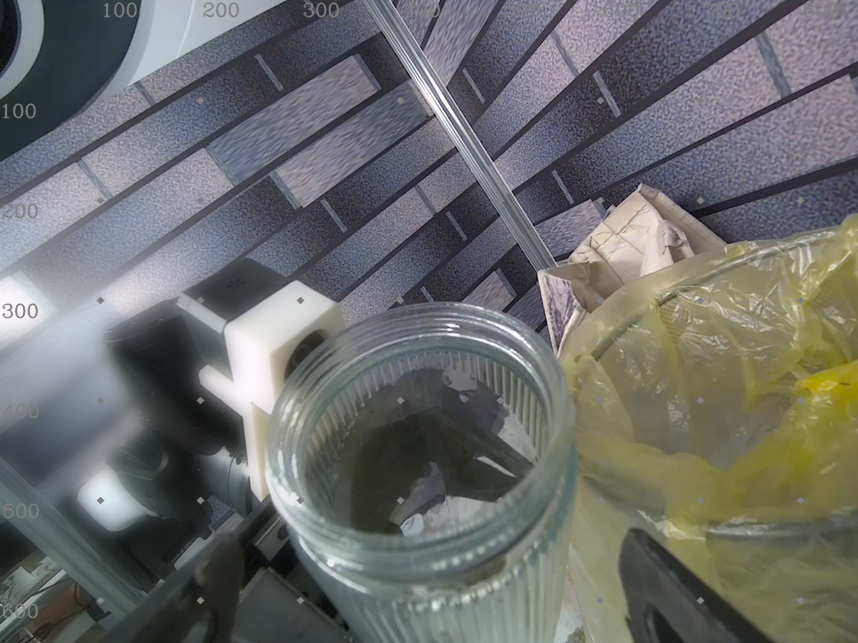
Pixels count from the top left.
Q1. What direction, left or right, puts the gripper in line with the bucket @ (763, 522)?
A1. right

